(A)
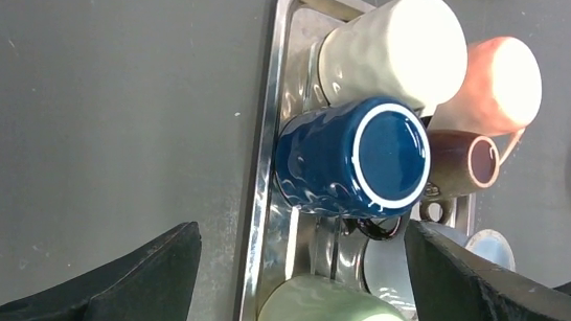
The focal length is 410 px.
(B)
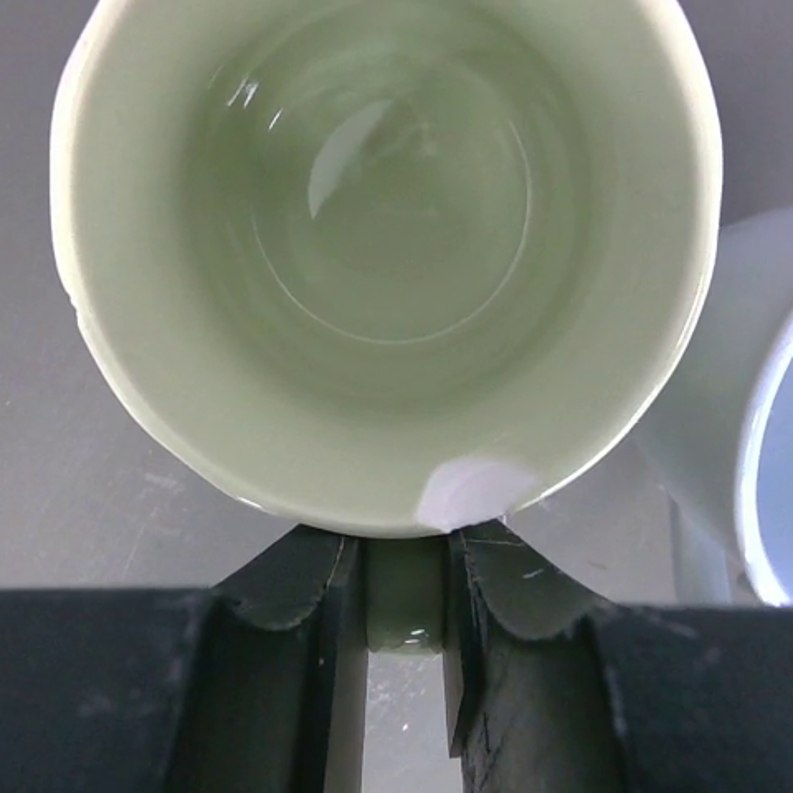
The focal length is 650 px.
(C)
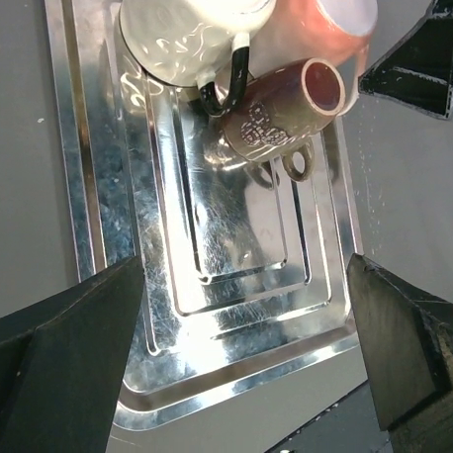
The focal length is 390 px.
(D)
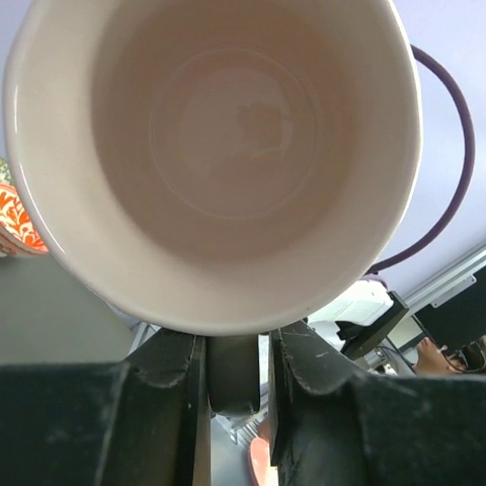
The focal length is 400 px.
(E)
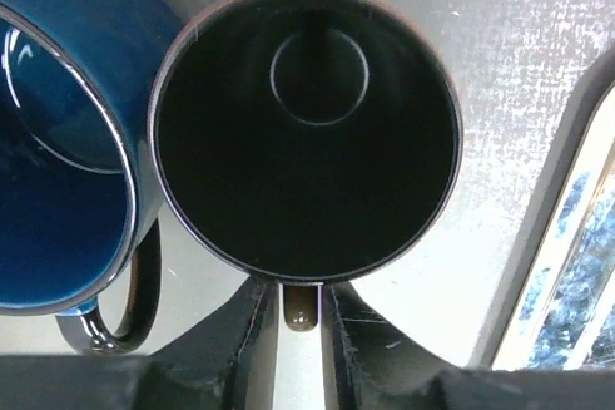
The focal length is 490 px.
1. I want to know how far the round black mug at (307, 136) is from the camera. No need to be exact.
approx. 17 centimeters
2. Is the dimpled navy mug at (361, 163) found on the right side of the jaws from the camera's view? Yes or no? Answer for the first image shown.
yes
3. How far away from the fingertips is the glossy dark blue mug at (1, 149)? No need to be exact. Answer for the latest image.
approx. 12 centimeters
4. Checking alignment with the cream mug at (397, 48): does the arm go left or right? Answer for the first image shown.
right
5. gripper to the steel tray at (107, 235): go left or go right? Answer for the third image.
left
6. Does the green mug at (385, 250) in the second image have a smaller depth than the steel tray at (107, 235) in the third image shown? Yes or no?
yes
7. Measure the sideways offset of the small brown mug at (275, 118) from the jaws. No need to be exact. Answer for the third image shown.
2 centimeters right
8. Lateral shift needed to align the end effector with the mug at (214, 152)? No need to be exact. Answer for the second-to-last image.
1 centimeter left
